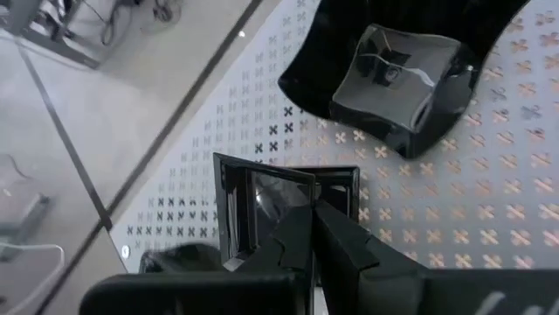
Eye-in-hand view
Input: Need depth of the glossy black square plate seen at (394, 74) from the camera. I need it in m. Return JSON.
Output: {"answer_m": 0.161}
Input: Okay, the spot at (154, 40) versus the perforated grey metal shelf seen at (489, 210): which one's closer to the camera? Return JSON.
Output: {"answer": "perforated grey metal shelf seen at (489, 210)"}
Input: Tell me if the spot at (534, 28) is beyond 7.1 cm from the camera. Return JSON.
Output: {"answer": true}
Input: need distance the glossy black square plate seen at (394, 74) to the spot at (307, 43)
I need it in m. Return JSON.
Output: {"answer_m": 0.053}
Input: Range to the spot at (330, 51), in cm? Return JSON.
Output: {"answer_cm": 16.3}
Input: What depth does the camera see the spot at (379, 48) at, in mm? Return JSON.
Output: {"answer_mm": 167}
